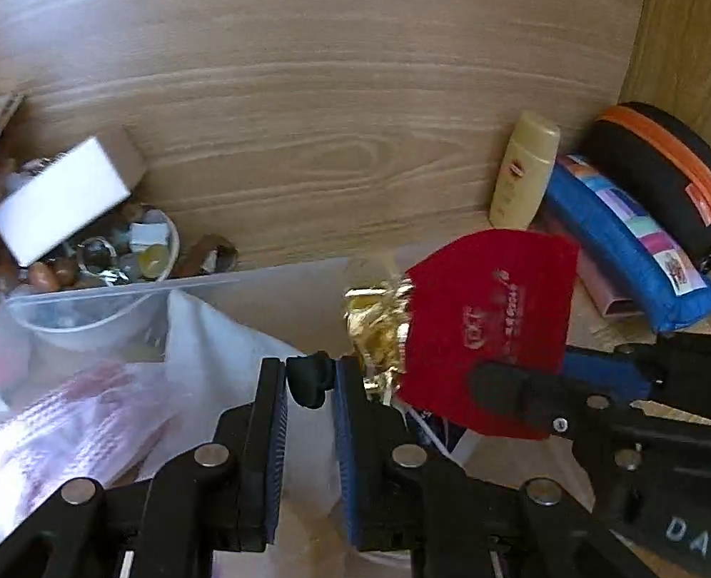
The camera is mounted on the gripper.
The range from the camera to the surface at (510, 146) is 318 mm.
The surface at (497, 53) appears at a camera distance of 279 mm.
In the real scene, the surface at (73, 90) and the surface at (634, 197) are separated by 399 mm, point to point.
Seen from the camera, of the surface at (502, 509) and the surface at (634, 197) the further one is the surface at (634, 197).
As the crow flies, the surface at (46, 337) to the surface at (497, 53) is 340 mm.
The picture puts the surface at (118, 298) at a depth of 168 mm.
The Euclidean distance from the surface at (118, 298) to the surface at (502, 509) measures 165 mm.
